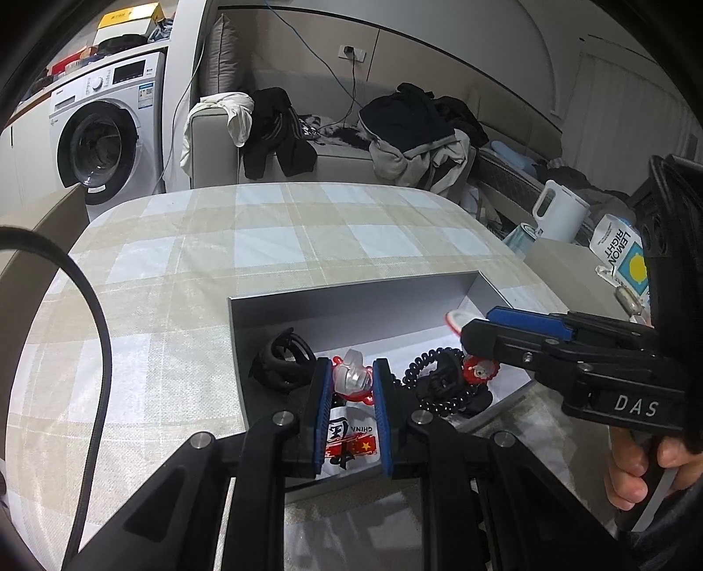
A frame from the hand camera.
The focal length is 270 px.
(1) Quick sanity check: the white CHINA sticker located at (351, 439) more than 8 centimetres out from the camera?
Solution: Yes
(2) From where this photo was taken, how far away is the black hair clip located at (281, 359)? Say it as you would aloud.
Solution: Thirteen centimetres
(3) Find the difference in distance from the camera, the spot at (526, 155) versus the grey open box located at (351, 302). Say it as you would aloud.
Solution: One hundred eighty-six centimetres
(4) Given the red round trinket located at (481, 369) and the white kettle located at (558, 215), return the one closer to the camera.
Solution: The red round trinket
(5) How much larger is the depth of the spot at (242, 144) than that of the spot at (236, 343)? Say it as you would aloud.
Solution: Sixty-seven centimetres
